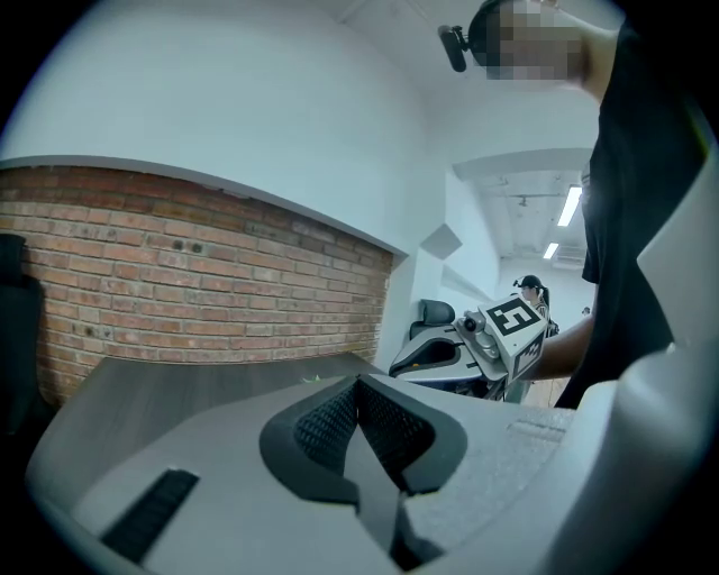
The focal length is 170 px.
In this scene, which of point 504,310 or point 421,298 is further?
point 421,298

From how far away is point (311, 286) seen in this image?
79.0 cm

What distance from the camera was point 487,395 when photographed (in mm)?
166

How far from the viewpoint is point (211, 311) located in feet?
1.689

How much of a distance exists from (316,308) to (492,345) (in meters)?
0.750

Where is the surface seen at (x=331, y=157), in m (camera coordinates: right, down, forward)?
(-0.115, -0.558, 0.619)

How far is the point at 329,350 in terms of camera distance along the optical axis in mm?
895

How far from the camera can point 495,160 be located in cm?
76.9

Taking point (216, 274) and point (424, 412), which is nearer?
point (424, 412)

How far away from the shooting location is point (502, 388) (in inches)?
6.32

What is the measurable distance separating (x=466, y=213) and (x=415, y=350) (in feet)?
7.515

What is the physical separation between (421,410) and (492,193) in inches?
133.56

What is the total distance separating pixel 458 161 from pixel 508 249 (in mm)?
4301

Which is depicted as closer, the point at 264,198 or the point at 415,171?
the point at 264,198

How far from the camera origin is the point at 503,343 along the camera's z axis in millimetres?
149

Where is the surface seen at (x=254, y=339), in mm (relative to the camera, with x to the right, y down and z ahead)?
(-439, 220, 633)

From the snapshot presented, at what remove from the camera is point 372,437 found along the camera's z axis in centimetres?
8.4
